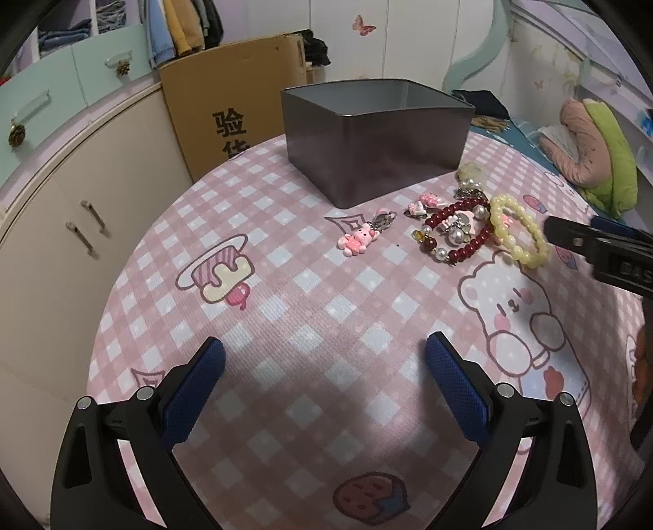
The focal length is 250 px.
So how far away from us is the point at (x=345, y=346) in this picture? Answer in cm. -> approx. 11.6 centimetres
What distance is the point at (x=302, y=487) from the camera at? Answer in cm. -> approx. 7.7 centimetres
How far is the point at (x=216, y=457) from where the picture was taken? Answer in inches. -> approx. 3.3 inches
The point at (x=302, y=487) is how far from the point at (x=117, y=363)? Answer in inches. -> approx. 4.8 inches
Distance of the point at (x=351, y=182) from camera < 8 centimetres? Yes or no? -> no
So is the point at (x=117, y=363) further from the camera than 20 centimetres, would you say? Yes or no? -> no
